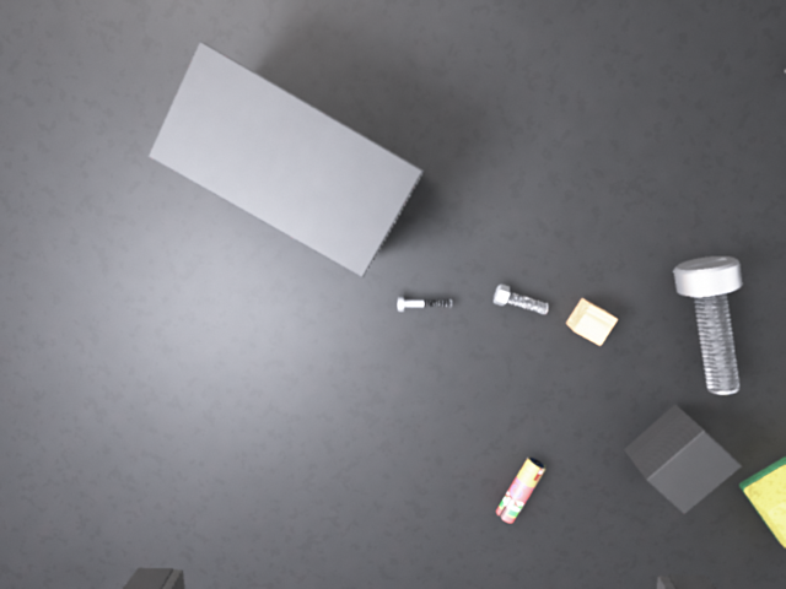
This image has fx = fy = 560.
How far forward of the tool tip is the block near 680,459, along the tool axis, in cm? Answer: 23 cm
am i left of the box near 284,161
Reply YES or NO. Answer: NO
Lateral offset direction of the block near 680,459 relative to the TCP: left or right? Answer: right
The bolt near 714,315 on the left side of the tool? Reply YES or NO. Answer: NO
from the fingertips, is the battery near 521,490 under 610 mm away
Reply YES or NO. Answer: YES
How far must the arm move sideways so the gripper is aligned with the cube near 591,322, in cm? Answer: right 12 cm
